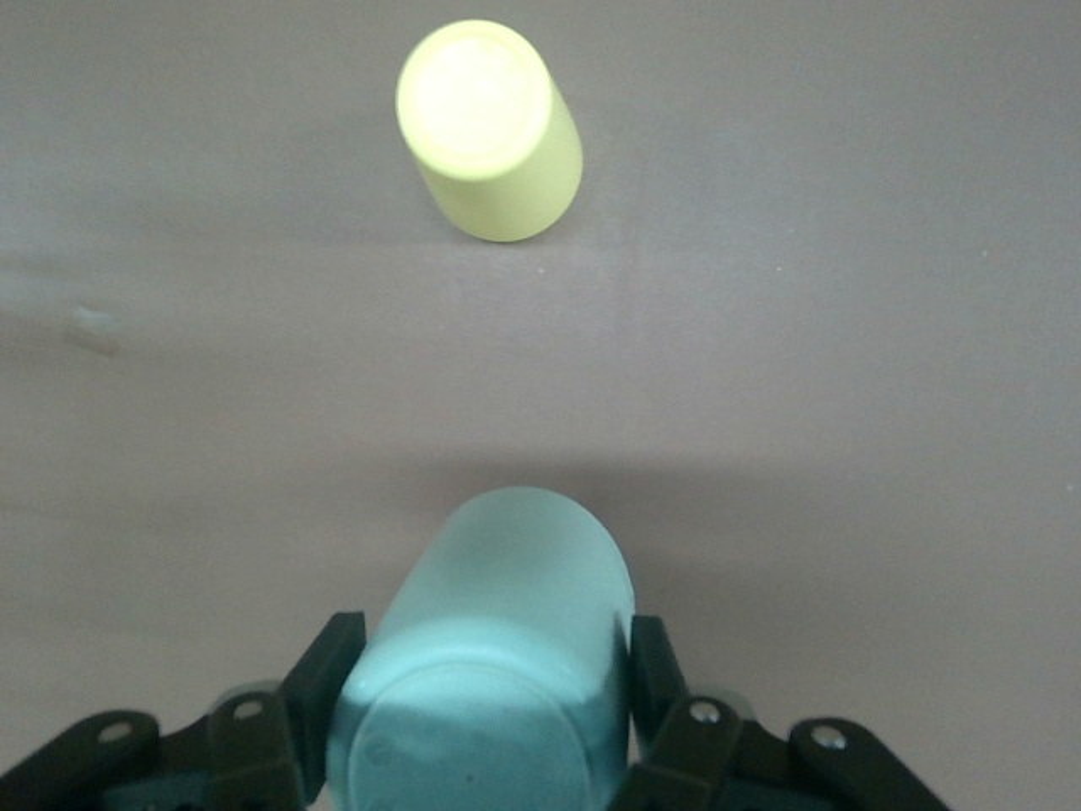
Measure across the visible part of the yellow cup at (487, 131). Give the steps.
True span: about 5.8 cm
Opposite edges: (419, 166), (559, 96)
Span in pixels = sqrt((559 - 419)^2 + (166 - 96)^2) = 157 px
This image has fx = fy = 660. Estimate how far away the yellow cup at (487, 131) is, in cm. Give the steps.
Distance = focal length * true span / span in pixels = 660 * 5.8 / 157 = 24.4 cm
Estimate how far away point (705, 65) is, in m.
0.30
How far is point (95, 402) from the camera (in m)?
0.34
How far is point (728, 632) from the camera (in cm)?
32.5
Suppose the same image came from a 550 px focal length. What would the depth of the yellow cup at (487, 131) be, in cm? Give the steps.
Distance = focal length * true span / span in pixels = 550 * 5.8 / 157 = 20.3 cm
